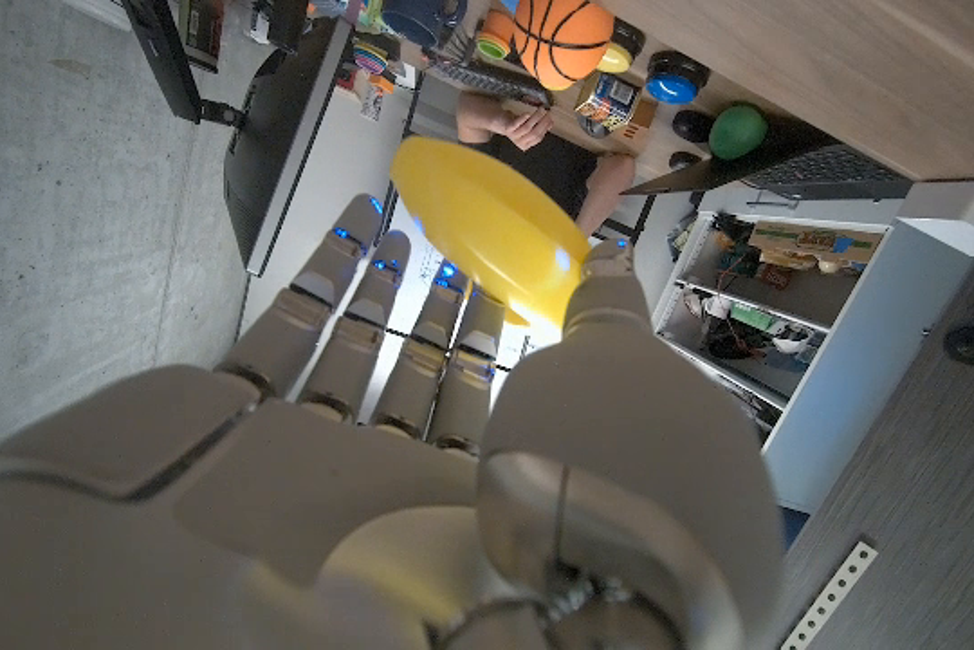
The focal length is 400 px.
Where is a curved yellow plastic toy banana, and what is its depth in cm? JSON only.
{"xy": [487, 230], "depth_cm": 12.8}
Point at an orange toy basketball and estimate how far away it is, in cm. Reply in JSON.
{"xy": [567, 29], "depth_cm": 43.1}
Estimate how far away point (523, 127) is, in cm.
90.9
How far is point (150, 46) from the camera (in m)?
0.57
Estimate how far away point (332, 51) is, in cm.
56.3
